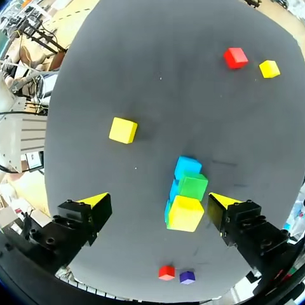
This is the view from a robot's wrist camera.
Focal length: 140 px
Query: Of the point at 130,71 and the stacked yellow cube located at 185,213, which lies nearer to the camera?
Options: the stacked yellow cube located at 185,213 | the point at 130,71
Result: the stacked yellow cube located at 185,213
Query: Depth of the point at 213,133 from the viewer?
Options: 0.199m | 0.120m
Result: 0.199m
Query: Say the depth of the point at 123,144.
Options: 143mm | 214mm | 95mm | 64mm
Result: 214mm
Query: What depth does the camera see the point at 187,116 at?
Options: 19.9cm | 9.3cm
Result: 19.9cm
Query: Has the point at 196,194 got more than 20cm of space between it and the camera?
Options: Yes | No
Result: No
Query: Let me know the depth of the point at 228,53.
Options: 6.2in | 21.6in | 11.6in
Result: 6.2in
